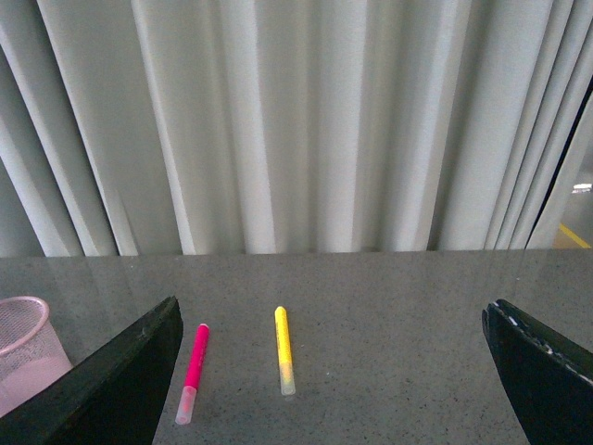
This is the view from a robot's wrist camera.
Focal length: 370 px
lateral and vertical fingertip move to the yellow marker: left by 26 mm and down by 288 mm
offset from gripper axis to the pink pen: left by 129 mm and down by 288 mm
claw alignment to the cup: left by 264 mm and down by 210 mm
